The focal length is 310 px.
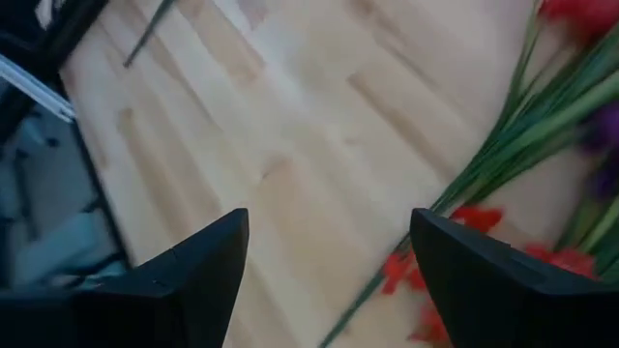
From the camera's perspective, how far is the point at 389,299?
0.792 feet

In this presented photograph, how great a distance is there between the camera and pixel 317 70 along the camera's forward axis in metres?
0.302

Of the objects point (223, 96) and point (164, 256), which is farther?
point (223, 96)

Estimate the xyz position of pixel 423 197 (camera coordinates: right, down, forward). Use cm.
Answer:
(8.9, 2.0, 24.2)

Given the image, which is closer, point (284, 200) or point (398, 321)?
point (398, 321)

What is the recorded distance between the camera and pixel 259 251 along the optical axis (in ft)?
0.979

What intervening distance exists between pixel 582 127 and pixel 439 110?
3.48 inches

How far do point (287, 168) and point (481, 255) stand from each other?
237 mm

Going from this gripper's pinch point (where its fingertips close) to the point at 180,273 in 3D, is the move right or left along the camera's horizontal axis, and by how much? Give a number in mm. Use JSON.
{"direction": "left", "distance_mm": 36}

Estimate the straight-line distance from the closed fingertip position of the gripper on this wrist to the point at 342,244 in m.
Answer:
0.162

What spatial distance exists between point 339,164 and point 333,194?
2.7cm

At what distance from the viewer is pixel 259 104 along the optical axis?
0.326 m

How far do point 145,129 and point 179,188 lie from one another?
10.6cm

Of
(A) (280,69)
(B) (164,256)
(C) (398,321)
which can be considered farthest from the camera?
(A) (280,69)

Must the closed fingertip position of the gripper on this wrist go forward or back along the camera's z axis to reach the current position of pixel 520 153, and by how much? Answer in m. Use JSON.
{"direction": "forward", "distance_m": 0.088}

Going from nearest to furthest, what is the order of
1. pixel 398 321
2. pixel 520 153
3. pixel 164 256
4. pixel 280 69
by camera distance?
pixel 164 256 < pixel 520 153 < pixel 398 321 < pixel 280 69

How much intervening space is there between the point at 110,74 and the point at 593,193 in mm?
557

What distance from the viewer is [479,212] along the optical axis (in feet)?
0.690

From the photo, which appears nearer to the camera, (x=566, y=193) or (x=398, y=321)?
(x=566, y=193)

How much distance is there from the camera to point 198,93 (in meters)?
0.368

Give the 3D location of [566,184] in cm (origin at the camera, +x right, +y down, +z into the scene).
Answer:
(16.9, 0.8, 20.3)

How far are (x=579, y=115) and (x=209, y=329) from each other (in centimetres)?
21.8

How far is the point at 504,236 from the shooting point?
0.702 ft

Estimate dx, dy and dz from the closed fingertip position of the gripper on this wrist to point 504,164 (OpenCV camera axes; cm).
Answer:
(11.7, -2.3, 9.3)

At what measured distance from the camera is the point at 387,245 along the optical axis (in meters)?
0.249

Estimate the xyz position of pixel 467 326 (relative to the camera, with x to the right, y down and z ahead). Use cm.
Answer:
(3.9, 3.8, 7.6)

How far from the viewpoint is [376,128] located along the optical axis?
0.267 metres
